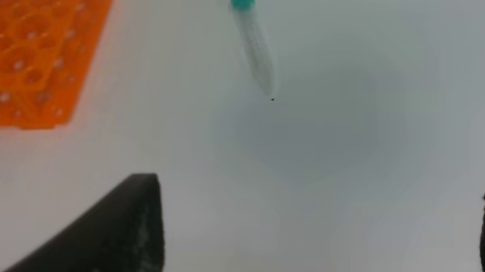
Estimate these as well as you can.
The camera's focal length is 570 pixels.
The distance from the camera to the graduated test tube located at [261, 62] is 488 mm.
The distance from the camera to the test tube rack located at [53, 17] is 468 mm.
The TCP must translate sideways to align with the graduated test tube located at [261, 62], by 37 mm left.
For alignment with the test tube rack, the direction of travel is left.
